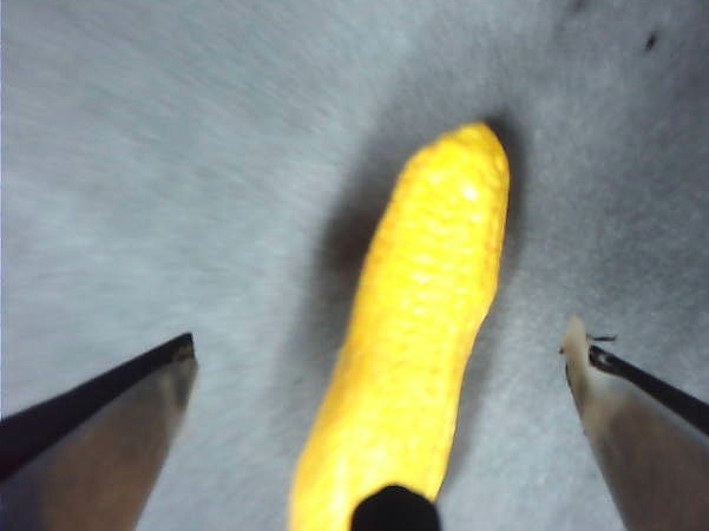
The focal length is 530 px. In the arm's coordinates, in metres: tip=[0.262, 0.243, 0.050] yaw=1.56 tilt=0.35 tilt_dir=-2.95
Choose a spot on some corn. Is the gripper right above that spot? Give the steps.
Corn: pixel (419, 320)
Where the gripper would land: (388, 342)
Error right in the picture ~ 0.008 m
Error up in the picture ~ 0.007 m
Picture right, in the arm's axes = (cos(yaw), sin(yaw)) = (cos(1.56), sin(1.56)) = (0.011, 1.000)
Picture up, in the arm's axes = (-sin(yaw), cos(yaw)) = (-1.000, 0.011)
Move = error right * picture right + error up * picture up = 0.008 * (0.011, 1.000) + 0.007 * (-1.000, 0.011) = (-0.007, 0.008) m
Target = tip + move = (0.262, 0.243) + (-0.007, 0.008) = (0.255, 0.251) m
Distance to move = sqrt((-0.007)**2 + 0.008**2) = 0.011 m
Lined up (within 0.02 m)? 0.011 < 0.02, so yes
